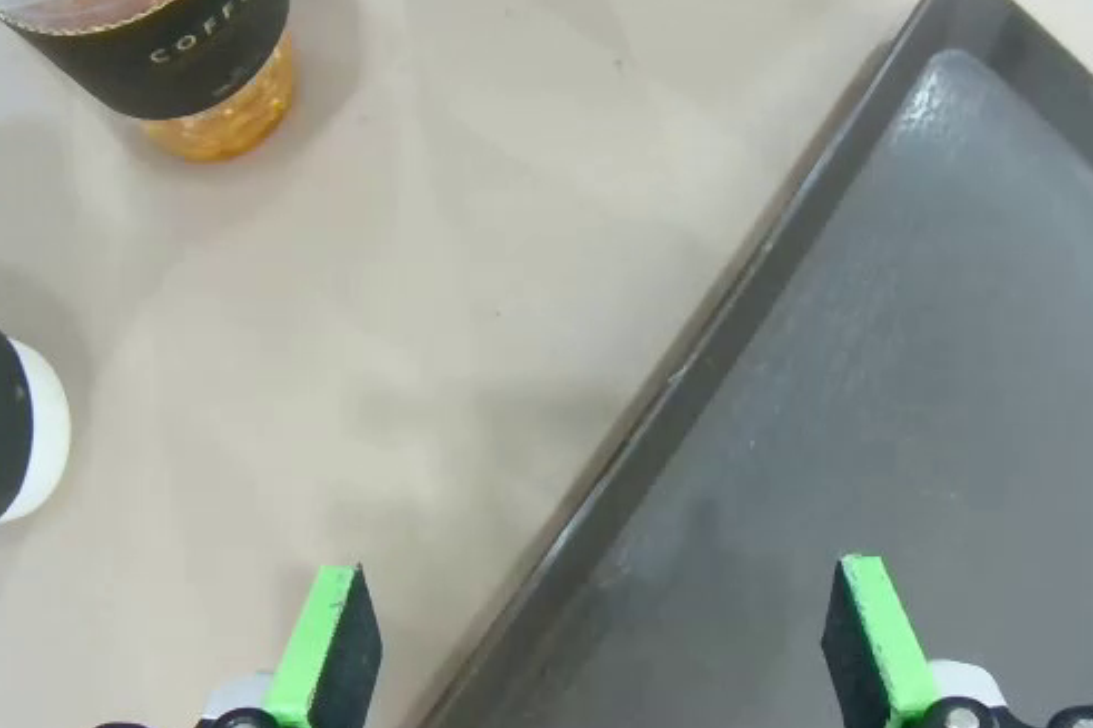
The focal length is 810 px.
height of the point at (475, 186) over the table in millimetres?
0 millimetres
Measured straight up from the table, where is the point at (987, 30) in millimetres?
16 millimetres
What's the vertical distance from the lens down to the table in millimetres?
250 millimetres
